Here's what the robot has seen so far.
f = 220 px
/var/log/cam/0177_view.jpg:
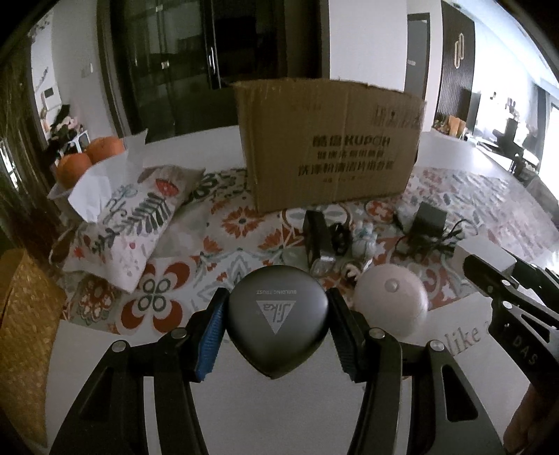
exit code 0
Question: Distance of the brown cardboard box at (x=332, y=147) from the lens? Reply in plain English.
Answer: Close to 8.4 inches.

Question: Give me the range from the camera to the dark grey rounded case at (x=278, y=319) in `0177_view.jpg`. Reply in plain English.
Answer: Looks like 3.6 inches.

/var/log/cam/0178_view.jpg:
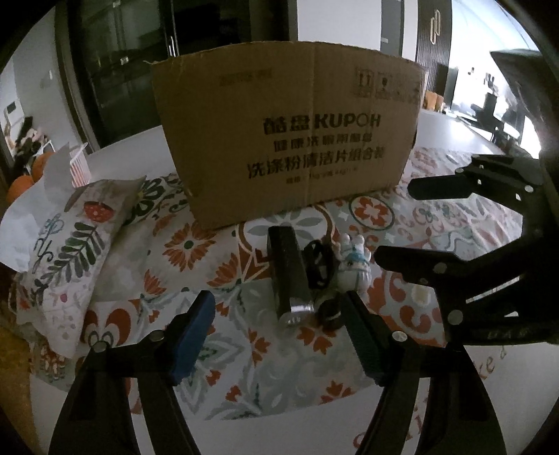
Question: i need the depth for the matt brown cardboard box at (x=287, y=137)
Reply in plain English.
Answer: 5.6 inches from the camera.

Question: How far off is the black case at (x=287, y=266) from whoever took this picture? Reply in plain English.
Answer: Around 5.4 inches.

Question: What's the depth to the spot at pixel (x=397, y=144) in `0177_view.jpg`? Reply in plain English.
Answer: Maybe 8.5 inches.

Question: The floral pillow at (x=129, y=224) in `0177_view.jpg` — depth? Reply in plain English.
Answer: Its depth is about 7.5 inches.

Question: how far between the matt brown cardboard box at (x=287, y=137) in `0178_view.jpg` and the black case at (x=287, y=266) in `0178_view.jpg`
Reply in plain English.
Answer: roughly 3.6 inches

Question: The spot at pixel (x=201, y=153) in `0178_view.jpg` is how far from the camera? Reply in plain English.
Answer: Estimated at 5.2 inches.

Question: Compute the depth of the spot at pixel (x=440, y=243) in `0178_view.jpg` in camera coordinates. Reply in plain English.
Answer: Roughly 6.9 inches.

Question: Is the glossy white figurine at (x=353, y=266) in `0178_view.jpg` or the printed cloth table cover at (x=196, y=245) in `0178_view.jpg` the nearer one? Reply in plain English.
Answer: Pretty sure it's the glossy white figurine.

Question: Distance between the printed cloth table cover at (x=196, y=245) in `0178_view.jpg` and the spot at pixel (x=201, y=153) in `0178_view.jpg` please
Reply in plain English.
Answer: Around 3.5 inches, point to point.

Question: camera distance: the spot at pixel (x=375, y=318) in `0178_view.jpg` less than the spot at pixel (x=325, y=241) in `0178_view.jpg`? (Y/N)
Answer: Y.

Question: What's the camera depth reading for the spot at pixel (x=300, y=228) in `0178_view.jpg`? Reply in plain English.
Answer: 7.6 inches, roughly.

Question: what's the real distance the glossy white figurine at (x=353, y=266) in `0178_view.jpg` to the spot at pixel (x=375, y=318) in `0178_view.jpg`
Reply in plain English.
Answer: Approximately 2.2 inches.

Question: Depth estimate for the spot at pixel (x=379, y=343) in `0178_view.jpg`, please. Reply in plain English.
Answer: Roughly 2.7 inches from the viewpoint.

